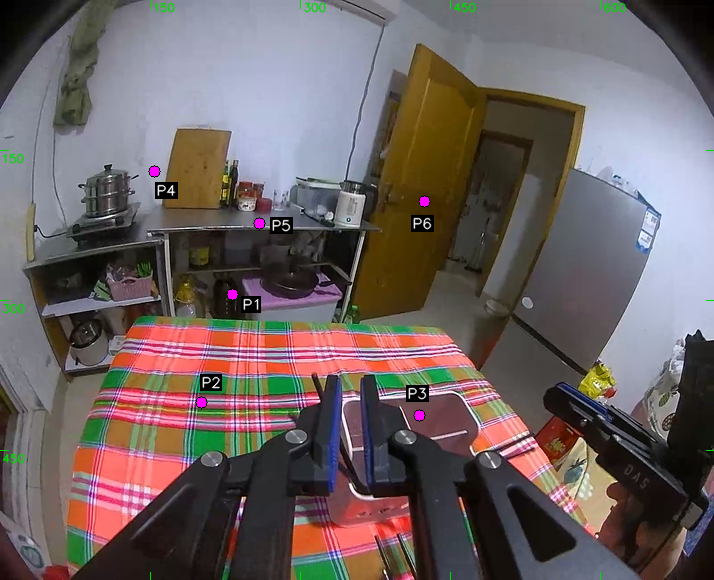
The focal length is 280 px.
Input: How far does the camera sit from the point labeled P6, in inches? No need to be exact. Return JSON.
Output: {"value_in": 67}
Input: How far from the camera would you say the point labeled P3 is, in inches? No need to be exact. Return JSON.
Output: {"value_in": 12}
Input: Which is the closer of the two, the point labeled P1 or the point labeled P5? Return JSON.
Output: {"value": "point labeled P5"}
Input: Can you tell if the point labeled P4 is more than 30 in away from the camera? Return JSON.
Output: {"value": true}
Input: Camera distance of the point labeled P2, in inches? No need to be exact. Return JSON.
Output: {"value_in": 13}
